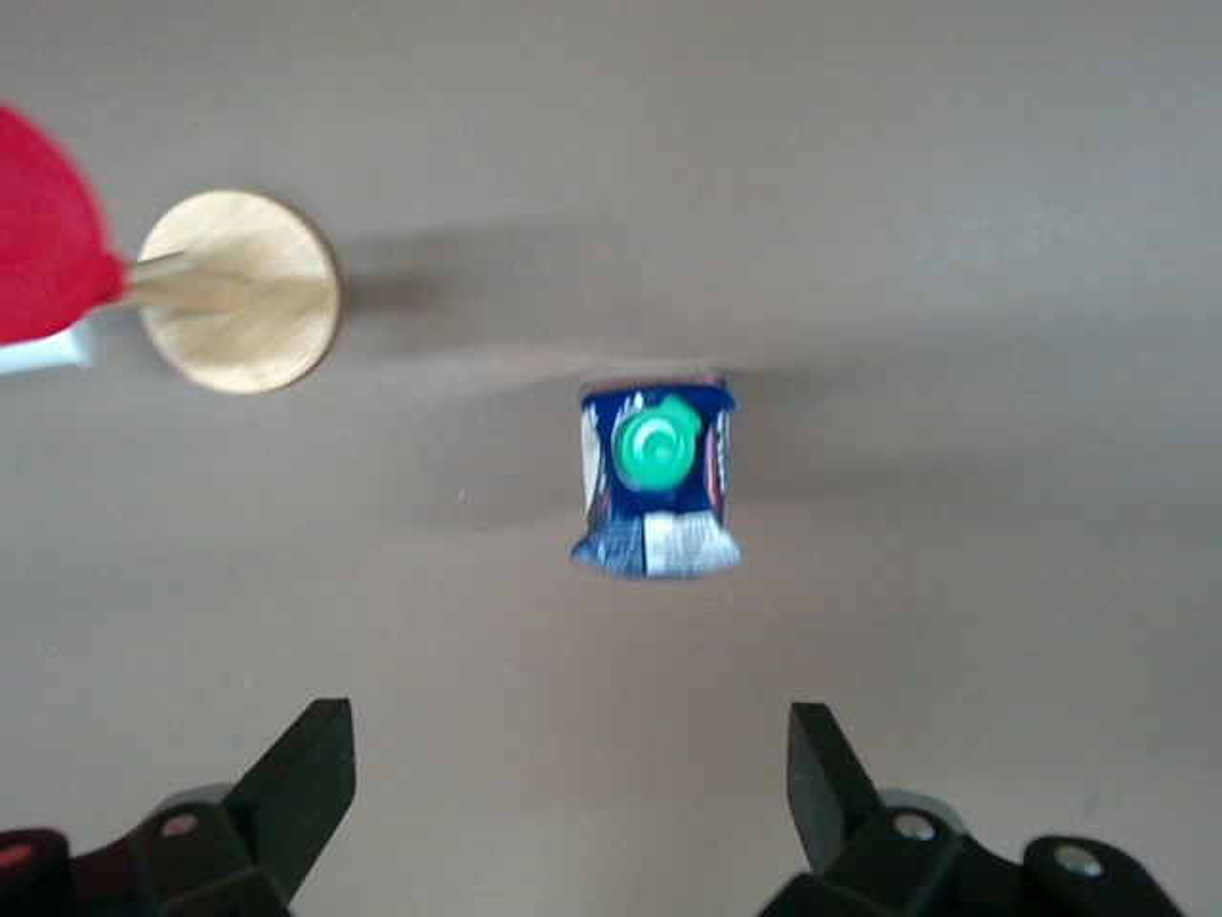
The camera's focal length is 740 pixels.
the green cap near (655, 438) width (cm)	3
